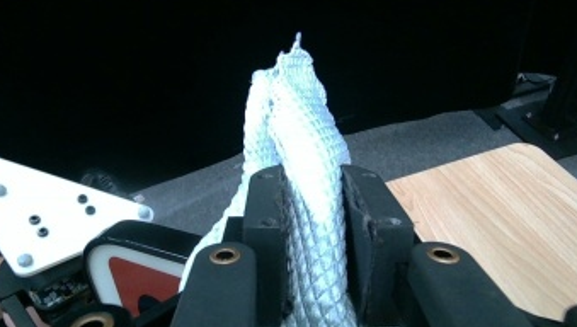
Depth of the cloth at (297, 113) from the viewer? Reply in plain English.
117 millimeters or so.
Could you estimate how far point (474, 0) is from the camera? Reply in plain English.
Around 1061 millimeters.
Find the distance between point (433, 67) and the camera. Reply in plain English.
Somewhere near 1192 millimeters.
